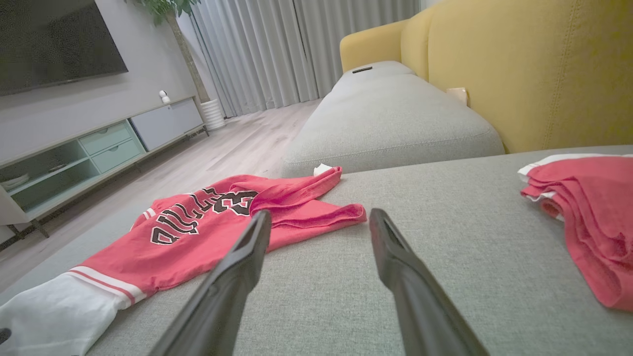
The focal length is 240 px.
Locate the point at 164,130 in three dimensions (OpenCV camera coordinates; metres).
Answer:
(-1.520, -0.679, 2.403)

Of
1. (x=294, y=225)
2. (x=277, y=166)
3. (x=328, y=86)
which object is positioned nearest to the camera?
(x=294, y=225)

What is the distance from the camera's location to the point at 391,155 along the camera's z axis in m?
0.58

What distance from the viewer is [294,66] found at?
3.45 m

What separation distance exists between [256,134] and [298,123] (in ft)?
1.50

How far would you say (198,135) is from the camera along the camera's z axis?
3301mm

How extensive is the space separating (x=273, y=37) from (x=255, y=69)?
0.51m

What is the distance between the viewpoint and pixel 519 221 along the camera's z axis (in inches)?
8.91

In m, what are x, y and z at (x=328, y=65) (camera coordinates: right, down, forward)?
(0.155, -1.859, 3.391)

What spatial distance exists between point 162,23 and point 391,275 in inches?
157.88

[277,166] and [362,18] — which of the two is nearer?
[277,166]

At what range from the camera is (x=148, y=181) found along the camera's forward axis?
1.99 meters

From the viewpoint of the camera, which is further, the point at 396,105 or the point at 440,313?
the point at 396,105

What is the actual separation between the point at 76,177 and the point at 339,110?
215.0cm

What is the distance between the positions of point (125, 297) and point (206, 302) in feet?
0.81

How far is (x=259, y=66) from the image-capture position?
3.56 m

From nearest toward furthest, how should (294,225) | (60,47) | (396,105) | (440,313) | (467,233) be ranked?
(440,313) < (467,233) < (294,225) < (396,105) < (60,47)

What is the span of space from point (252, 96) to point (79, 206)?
270.6cm

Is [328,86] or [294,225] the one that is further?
[328,86]

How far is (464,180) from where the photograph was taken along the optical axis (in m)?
0.31

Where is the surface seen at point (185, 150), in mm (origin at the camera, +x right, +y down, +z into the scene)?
(-1439, -524, 2657)

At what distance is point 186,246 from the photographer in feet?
0.99

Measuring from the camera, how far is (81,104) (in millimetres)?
2023
